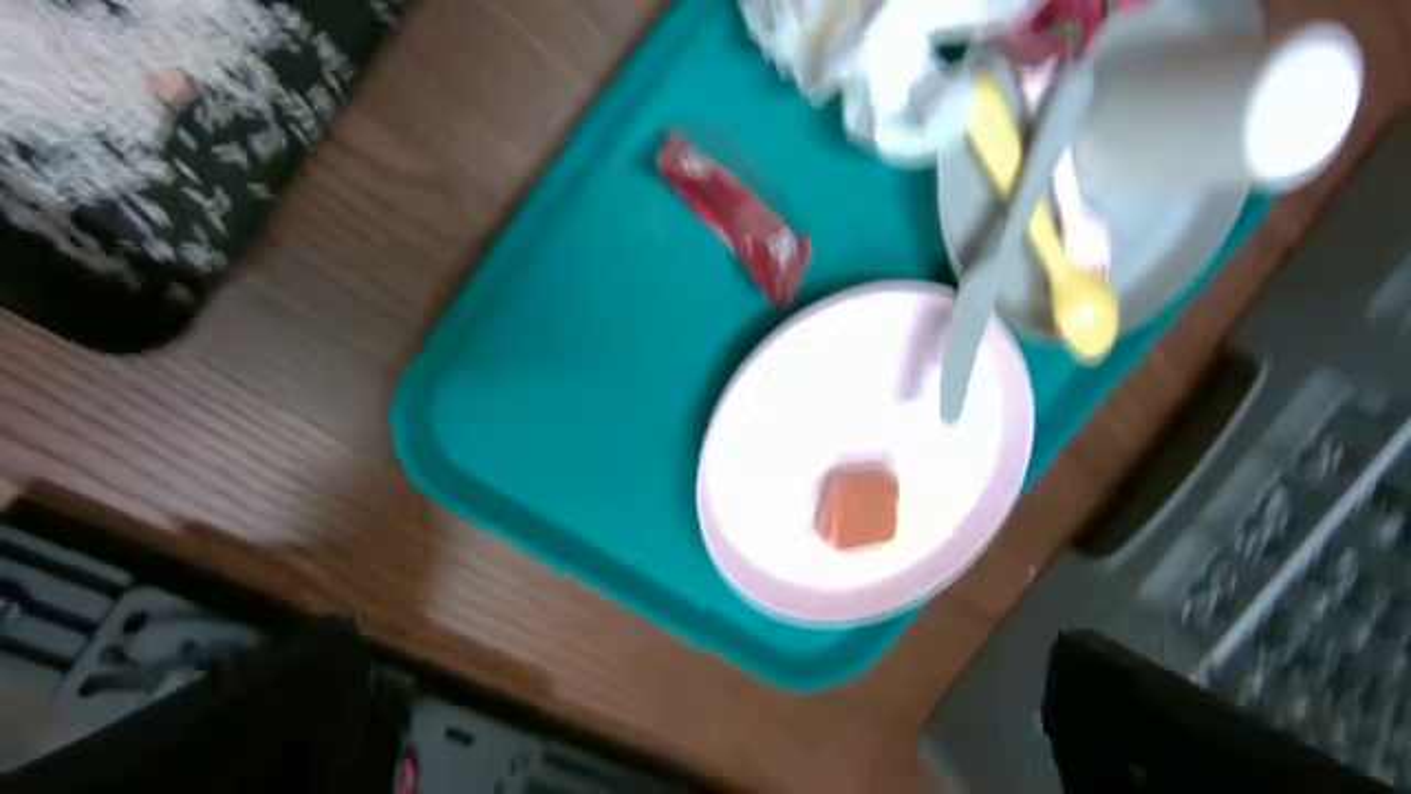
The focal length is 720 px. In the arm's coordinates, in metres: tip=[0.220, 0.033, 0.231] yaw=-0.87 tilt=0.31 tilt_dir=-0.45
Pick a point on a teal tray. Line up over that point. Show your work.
Teal tray: pixel (609, 316)
Where the gripper would land: (553, 301)
Error right in the image ≈ 0.024 m
Error up in the image ≈ -0.009 m
Image right, in the arm's axes = (cos(yaw), sin(yaw)) = (cos(-0.87), sin(-0.87)) = (0.645, -0.764)
Image up, in the arm's axes = (-sin(yaw), cos(yaw)) = (0.764, 0.645)
Move = error right × image right + error up × image up = 0.024 × (0.645, -0.764) + (-0.009) × (0.764, 0.645) = (0.009, -0.024) m
New position = tip + move = (0.220, 0.033) + (0.009, -0.024) = (0.229, 0.009) m
Distance to move = √(0.009² + (-0.024)²) = 0.026 m
Lined up before the move (within 0.02 m)? 0.026 ≥ 0.02, so no
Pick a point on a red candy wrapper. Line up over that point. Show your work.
Red candy wrapper: pixel (766, 243)
Where the gripper would land: (553, 301)
Error right in the image ≈ 0.091 m
Error up in the image ≈ 0.024 m
Image right, in the arm's axes = (cos(yaw), sin(yaw)) = (cos(-0.87), sin(-0.87)) = (0.645, -0.764)
Image up, in the arm's axes = (-sin(yaw), cos(yaw)) = (0.764, 0.645)
Move = error right × image right + error up × image up = 0.091 × (0.645, -0.764) + 0.024 × (0.764, 0.645) = (0.077, -0.054) m
New position = tip + move = (0.220, 0.033) + (0.077, -0.054) = (0.297, -0.021) m
Distance to move = √(0.077² + (-0.054)²) = 0.094 m
Lined up before the move (within 0.02 m)? 0.094 ≥ 0.02, so no
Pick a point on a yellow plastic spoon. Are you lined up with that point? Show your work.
Yellow plastic spoon: pixel (1085, 298)
Where the gripper would land: (553, 301)
Error right in the image ≈ 0.258 m
Error up in the image ≈ -0.004 m
Image right, in the arm's axes = (cos(yaw), sin(yaw)) = (cos(-0.87), sin(-0.87)) = (0.645, -0.764)
Image up, in the arm's axes = (-sin(yaw), cos(yaw)) = (0.764, 0.645)
Move = error right × image right + error up × image up = 0.258 × (0.645, -0.764) + (-0.004) × (0.764, 0.645) = (0.163, -0.200) m
New position = tip + move = (0.220, 0.033) + (0.163, -0.200) = (0.383, -0.167) m
Distance to move = √(0.163² + (-0.200)²) = 0.258 m
Lined up (within 0.02 m)? 0.258 ≥ 0.02, so no
